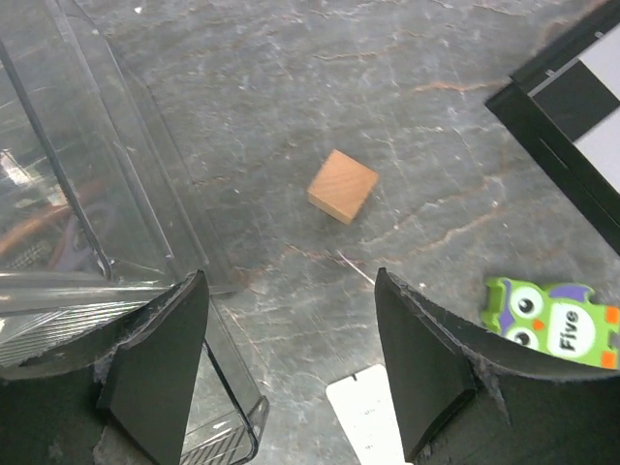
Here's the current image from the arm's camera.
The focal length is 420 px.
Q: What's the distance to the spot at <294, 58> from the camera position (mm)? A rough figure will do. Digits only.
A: 279
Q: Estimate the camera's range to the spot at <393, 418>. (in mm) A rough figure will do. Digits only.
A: 242
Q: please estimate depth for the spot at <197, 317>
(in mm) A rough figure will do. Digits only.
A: 130
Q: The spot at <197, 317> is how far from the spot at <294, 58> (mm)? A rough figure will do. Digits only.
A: 208
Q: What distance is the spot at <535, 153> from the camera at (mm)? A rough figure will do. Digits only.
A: 263
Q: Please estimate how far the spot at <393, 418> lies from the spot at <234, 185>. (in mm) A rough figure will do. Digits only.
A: 171
